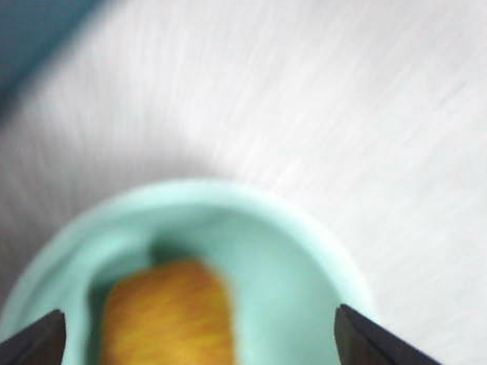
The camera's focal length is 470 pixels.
Should the hand be moved left or right to match up with the brown oval fruit @ 169,358? Tell me briefly. -> My answer: left.
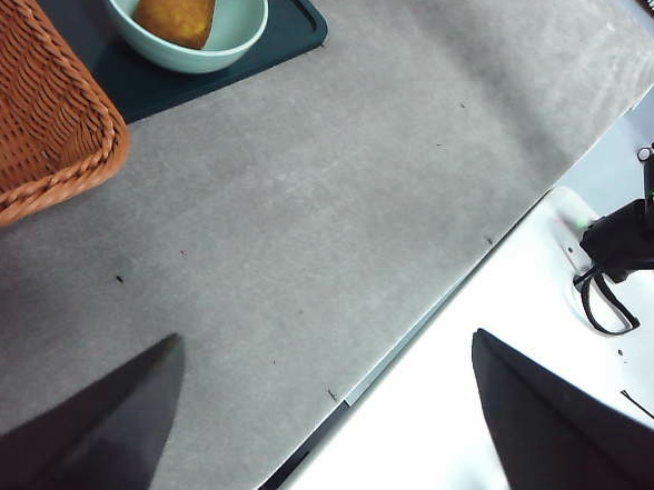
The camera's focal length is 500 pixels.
Should the hand be moved left or right to match up with the bowl @ 241,15? Tell me briefly. -> My answer: left.
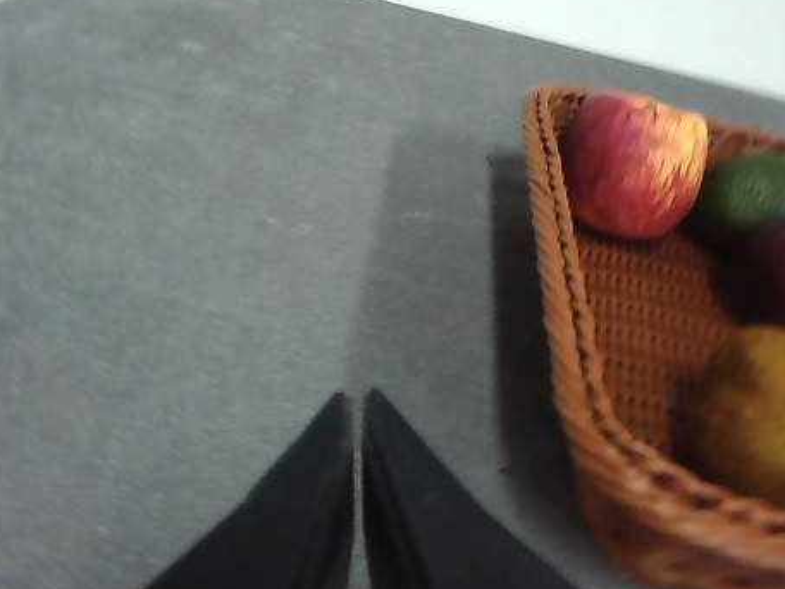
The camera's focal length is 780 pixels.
Should the hand be moved left or right to match up with the red-yellow apple @ 634,162? Tell me briefly. -> My answer: right.
